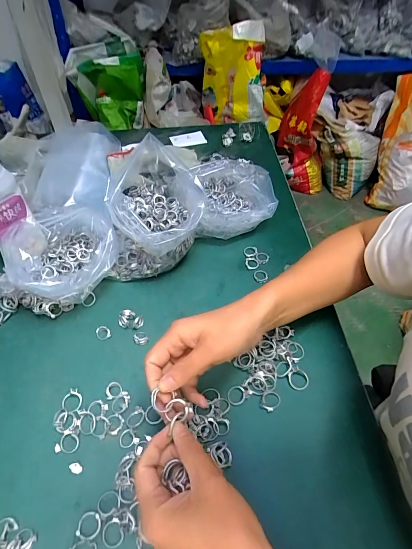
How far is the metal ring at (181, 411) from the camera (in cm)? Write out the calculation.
Edges: (164, 412), (193, 412)
True size ≈ 2.5 cm
Size in the image = 193 − 164 = 29 px
Focal length ≈ 330 px
Distance = focal length × true size ÷ size in the image = 330 × 2.5 ÷ 29 = 28.4 cm
